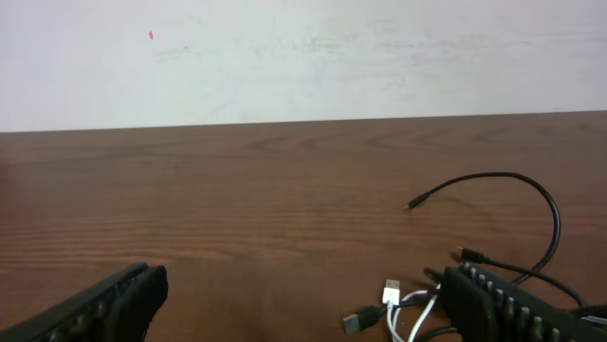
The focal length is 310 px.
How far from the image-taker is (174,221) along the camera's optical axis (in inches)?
14.36

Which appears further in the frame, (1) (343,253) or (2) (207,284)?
(1) (343,253)

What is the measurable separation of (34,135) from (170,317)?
53.7 cm

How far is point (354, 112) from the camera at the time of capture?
0.601m

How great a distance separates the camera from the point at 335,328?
25.2cm

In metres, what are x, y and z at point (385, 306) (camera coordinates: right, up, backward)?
(0.069, -0.116, -0.265)

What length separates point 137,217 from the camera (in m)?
0.372

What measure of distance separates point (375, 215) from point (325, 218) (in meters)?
0.060

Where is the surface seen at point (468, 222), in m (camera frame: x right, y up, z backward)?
(0.188, -0.059, -0.356)

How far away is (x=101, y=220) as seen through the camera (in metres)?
0.366

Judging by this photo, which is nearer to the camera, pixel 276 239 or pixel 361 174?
pixel 276 239

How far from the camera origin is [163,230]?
0.352 meters

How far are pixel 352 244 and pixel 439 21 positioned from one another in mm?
429

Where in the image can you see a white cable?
[393,293]

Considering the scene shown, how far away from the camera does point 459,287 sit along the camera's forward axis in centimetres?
8.3

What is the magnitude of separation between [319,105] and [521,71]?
38.9 cm

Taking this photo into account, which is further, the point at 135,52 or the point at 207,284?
the point at 135,52

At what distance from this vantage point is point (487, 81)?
585mm
